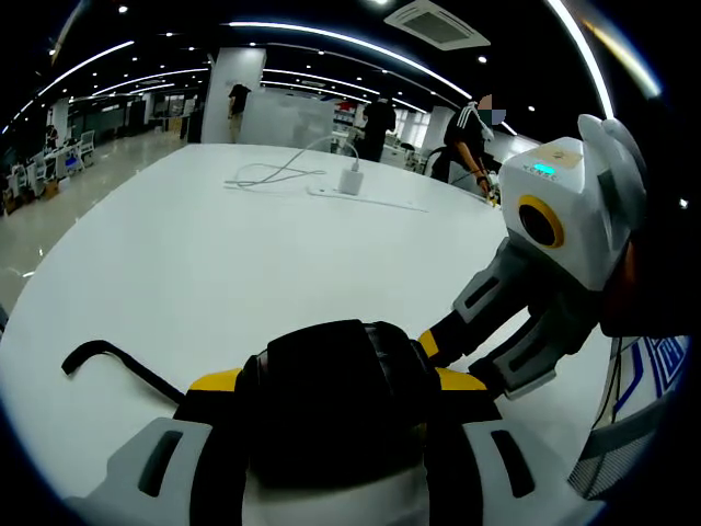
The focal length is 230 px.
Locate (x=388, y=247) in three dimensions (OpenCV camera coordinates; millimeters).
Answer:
(63, -28, 330)

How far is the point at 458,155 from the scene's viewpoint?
1.250 meters

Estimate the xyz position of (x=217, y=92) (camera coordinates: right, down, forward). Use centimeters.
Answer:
(-256.2, -350.4, 316.8)

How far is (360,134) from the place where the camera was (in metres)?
2.640

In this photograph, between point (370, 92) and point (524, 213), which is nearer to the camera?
point (524, 213)

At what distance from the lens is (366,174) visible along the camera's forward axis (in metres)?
0.714

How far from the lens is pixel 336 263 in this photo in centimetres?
26.5

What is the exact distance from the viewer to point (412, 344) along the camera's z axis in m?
0.088

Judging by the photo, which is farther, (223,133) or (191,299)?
(223,133)

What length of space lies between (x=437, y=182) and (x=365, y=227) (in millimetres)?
969

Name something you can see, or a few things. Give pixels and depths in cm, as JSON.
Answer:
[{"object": "tape measure", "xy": [341, 396], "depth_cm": 6.4}]

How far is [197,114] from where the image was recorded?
10.911 ft

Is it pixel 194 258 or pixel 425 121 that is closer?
pixel 194 258

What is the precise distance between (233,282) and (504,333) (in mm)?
312

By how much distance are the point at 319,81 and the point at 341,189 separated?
247.16 inches

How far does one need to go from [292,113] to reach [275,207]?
0.840m

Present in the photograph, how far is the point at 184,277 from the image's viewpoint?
184 millimetres

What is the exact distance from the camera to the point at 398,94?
4.746m
